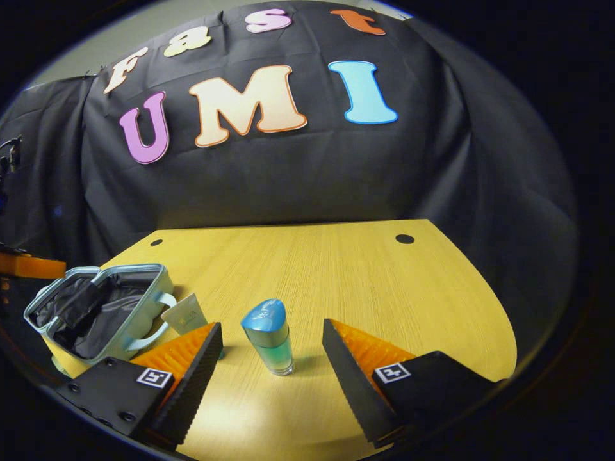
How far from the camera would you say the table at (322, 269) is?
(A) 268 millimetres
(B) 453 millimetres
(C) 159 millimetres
B
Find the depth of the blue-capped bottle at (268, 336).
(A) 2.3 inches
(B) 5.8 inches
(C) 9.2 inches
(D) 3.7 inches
B
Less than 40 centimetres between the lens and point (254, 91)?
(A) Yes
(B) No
B
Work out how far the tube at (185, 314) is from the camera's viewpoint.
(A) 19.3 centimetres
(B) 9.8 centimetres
A
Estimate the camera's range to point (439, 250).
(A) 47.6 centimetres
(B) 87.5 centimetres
A
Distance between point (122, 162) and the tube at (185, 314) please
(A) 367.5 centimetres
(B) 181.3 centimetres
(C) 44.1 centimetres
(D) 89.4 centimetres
D
